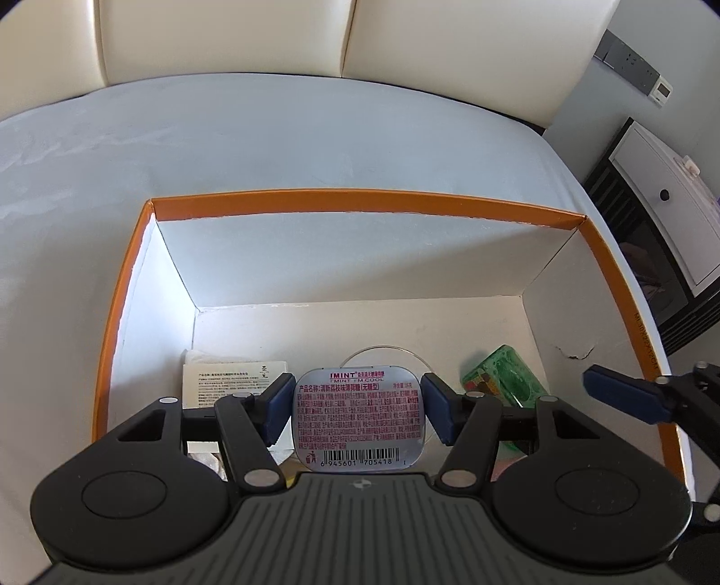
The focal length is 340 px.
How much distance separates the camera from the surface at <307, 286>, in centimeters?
~22.4 cm
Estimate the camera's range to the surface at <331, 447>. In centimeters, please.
~11.4 cm
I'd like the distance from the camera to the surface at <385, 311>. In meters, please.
~0.250 m
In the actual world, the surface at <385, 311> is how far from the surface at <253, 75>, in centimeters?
~45.1 cm
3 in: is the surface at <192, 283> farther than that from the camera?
yes
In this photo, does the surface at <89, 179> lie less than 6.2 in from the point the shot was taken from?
no
